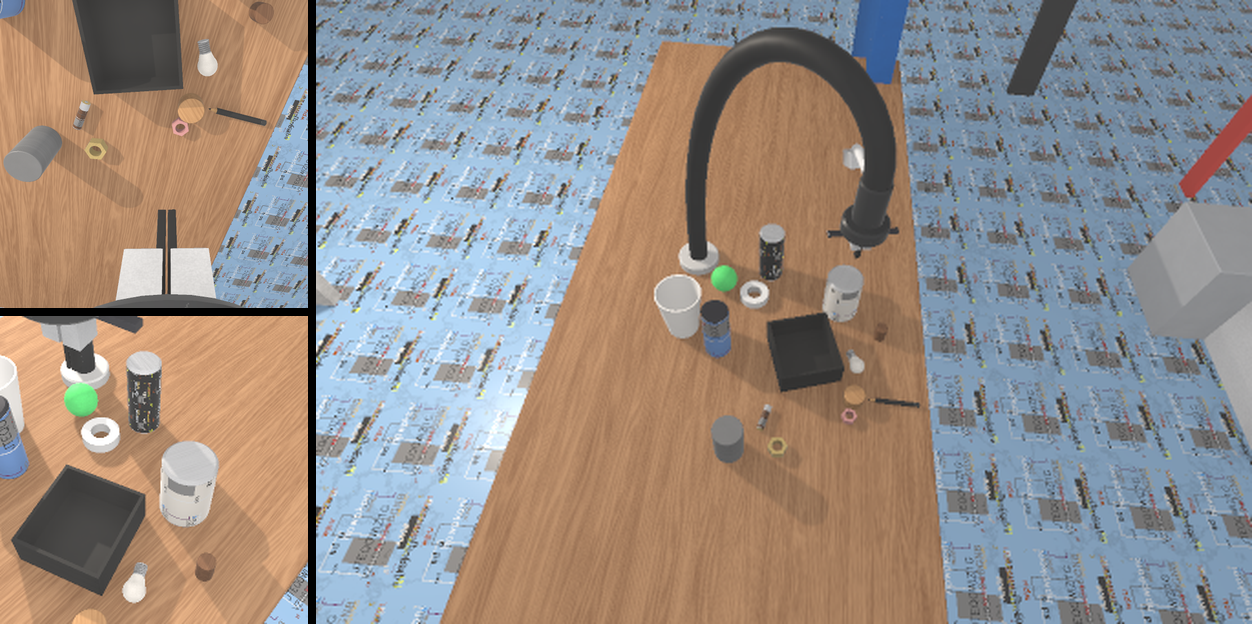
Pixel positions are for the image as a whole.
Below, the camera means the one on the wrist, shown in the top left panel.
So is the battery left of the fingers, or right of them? left
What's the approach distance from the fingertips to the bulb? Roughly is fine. 0.31 m
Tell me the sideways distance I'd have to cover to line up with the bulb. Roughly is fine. right: 0.05 m
